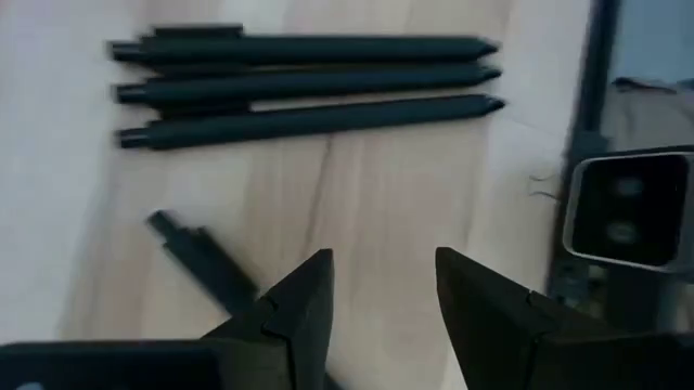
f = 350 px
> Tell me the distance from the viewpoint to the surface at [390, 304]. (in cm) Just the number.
13.9
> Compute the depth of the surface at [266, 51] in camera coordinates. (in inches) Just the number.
4.9
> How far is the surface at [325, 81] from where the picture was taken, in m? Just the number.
0.130
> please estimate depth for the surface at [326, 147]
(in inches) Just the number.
5.2
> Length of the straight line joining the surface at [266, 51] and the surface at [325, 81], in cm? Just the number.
2.3
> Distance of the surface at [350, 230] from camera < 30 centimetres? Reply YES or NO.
YES
